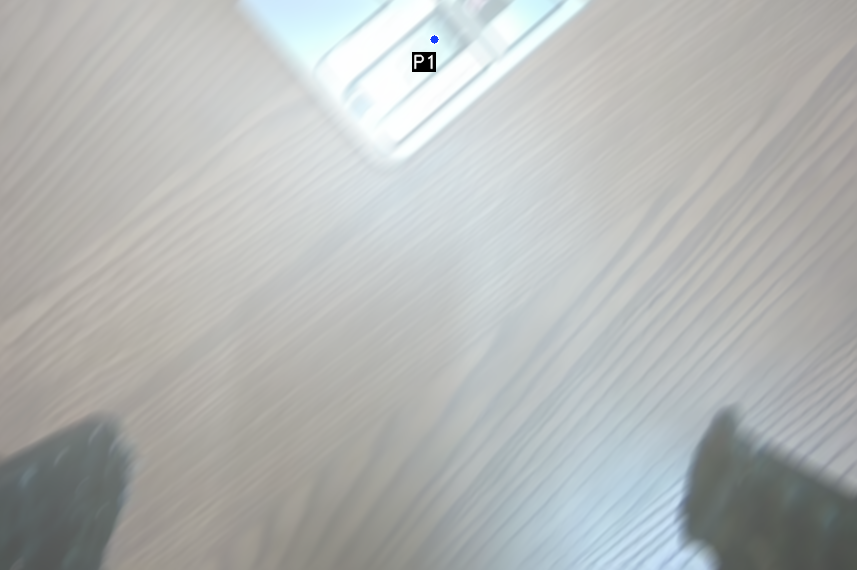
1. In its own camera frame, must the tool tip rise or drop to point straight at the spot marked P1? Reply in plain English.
Up, toward the spot marked P1.
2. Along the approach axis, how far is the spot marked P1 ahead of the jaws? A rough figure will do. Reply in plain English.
23 cm or so.
